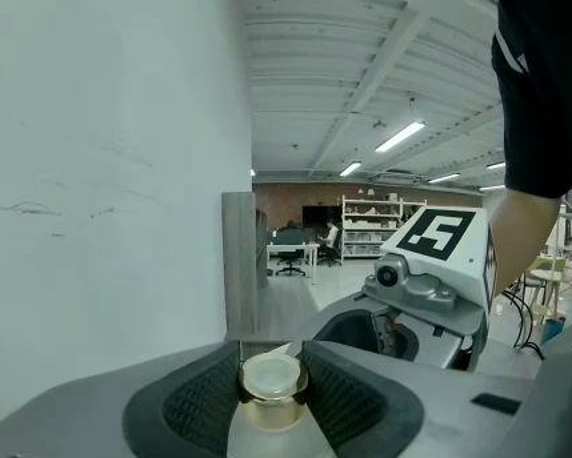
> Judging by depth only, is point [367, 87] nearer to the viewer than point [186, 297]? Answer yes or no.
no
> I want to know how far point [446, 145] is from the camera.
roughly 3.64 m
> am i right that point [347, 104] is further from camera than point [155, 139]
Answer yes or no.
yes
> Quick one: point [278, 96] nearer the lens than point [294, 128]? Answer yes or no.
yes
